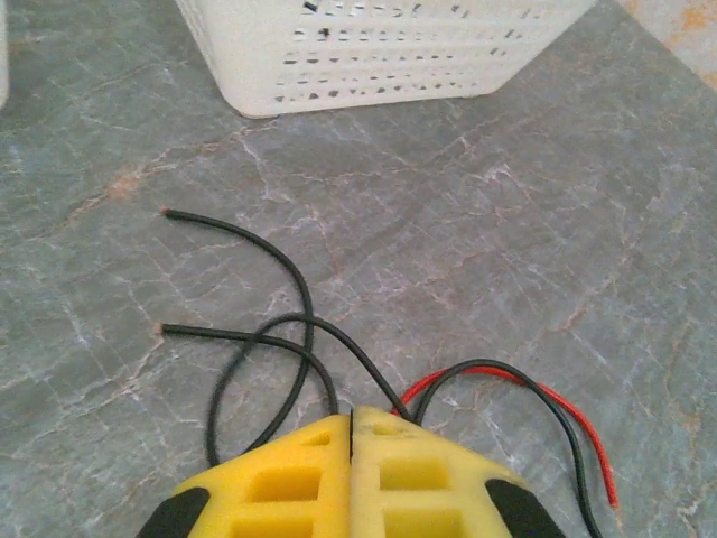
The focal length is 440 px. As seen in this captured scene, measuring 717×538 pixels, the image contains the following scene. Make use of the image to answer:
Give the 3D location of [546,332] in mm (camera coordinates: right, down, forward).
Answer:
(95, 31, 215)

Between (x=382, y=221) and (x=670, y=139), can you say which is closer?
(x=382, y=221)

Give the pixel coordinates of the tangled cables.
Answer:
(305, 303)

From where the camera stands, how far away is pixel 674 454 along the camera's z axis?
19.9cm

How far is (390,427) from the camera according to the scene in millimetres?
82

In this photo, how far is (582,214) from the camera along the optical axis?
0.900ft

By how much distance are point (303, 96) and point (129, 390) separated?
15.7cm

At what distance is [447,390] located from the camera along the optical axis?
0.18 meters

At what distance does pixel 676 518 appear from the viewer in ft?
0.60

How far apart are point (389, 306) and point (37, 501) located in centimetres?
13.8

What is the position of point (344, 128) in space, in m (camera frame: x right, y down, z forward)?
(-0.005, -0.081, 0.252)

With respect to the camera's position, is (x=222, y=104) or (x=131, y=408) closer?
(x=131, y=408)

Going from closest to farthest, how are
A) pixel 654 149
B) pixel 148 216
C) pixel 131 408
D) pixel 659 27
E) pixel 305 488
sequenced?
pixel 305 488, pixel 131 408, pixel 148 216, pixel 654 149, pixel 659 27

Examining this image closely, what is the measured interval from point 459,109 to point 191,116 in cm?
17.4

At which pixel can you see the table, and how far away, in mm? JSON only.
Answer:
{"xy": [503, 224], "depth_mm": 248}

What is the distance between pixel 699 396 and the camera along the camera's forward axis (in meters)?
0.22

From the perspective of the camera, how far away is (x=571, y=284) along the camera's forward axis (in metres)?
0.24

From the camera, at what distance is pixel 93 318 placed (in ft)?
0.52

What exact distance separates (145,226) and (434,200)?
0.477 ft
